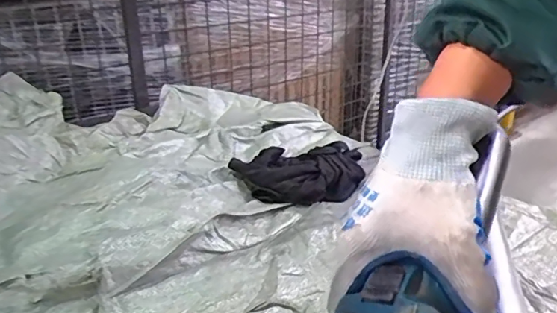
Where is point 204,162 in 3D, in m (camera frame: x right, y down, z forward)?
(-0.114, 0.010, 0.757)

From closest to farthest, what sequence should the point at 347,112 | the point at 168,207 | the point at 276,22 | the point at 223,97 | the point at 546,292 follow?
the point at 546,292
the point at 168,207
the point at 223,97
the point at 276,22
the point at 347,112

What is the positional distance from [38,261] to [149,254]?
0.134m

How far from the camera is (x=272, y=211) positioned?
666 millimetres

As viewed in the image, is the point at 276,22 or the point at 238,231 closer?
the point at 238,231

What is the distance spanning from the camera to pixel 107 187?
625 mm

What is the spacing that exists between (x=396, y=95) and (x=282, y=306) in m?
1.500

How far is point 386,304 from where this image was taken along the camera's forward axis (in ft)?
0.861

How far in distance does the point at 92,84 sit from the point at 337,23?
798 mm

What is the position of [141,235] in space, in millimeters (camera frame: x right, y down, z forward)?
(-151, 88, 539)

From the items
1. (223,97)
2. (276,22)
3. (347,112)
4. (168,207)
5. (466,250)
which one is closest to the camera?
(466,250)

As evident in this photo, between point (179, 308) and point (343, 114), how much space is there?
1.371 m

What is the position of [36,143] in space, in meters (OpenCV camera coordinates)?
(-0.394, -0.021, 0.793)

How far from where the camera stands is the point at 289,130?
3.000 ft

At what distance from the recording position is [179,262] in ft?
1.798

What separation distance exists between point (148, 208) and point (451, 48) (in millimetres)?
417

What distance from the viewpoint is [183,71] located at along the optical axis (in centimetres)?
137.2

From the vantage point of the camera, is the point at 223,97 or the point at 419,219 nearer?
the point at 419,219

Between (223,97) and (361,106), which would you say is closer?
(223,97)

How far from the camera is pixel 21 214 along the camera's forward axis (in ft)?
2.143

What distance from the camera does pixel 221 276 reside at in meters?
0.543

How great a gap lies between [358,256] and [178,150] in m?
0.525

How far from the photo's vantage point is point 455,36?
0.996 feet
